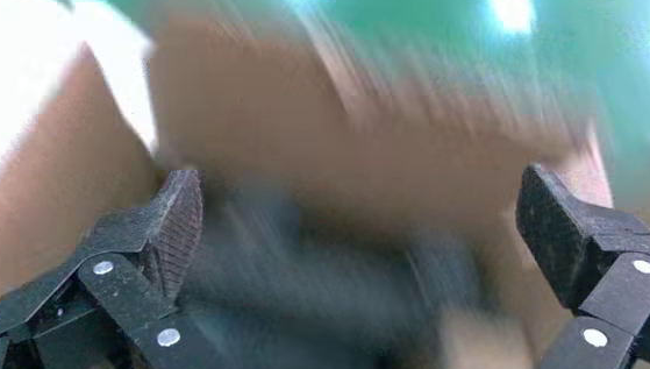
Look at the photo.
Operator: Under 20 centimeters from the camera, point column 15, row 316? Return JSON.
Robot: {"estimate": true}
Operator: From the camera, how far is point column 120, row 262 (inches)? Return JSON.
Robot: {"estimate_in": 4.0}
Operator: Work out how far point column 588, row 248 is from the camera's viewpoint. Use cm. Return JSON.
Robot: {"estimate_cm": 11.2}
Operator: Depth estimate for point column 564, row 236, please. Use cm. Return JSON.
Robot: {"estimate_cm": 12.2}
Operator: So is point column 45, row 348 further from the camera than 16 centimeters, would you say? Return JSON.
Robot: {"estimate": false}
